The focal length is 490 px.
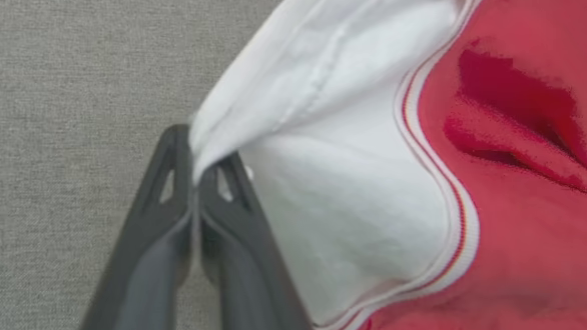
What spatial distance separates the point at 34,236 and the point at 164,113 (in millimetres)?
86

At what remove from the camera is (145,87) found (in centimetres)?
24.1

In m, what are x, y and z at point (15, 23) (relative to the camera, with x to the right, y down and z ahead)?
(-0.144, -0.074, 0.226)

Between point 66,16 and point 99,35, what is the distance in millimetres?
22

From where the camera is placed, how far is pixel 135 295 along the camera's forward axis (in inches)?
2.59

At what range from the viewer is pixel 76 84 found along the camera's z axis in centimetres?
22.6

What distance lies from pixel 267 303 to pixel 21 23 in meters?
0.229

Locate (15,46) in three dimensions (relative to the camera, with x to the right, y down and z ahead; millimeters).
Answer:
(-140, -60, 221)

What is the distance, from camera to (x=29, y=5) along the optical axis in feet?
0.767

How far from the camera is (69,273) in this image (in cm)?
19.5

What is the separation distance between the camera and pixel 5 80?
211 mm

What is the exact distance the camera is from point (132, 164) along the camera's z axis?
0.222 m

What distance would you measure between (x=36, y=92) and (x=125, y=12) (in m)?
0.072

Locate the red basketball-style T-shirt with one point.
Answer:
(567, 163)

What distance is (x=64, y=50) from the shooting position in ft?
0.757
